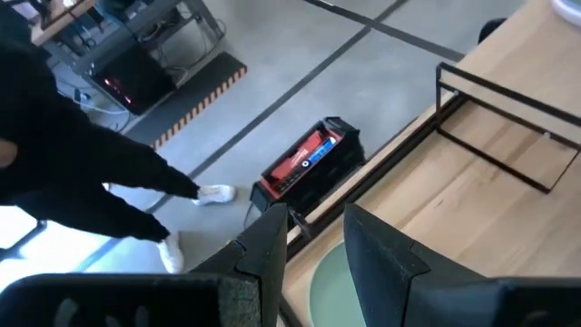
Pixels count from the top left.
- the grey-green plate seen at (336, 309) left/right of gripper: right
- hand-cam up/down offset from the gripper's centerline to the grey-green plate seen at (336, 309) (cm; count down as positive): +33.2
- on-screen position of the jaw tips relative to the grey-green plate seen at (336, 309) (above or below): above
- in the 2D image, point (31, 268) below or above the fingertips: below
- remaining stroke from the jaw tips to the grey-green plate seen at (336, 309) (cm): 27.7
